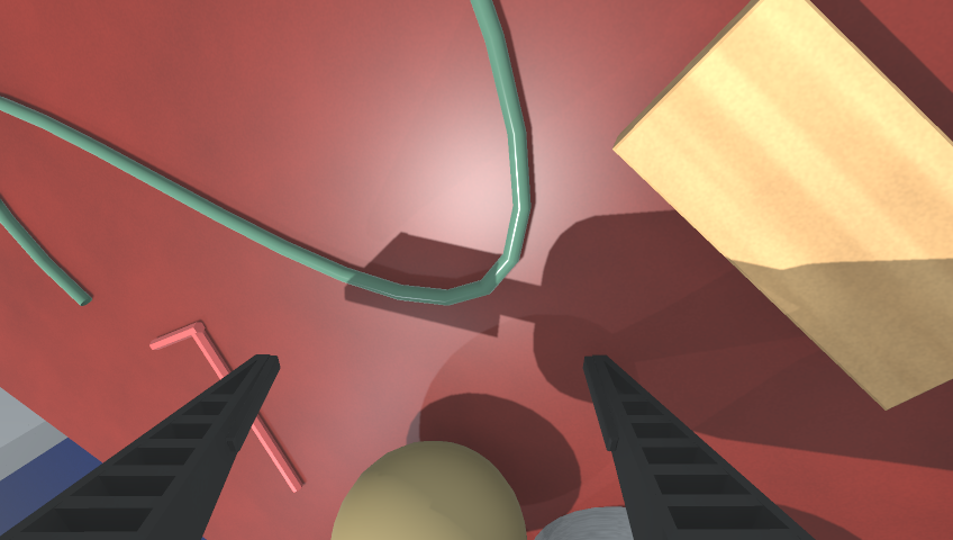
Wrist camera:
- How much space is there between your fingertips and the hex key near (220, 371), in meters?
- about 0.099 meters
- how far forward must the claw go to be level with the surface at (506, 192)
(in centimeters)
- about 1.6 centimeters
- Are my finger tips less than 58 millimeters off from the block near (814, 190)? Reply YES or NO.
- NO
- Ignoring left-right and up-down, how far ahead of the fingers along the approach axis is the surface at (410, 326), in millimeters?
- about 19 millimeters
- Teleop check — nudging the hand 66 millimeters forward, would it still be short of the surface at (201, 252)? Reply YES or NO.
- NO
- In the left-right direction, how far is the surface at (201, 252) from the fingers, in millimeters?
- 82 millimeters left
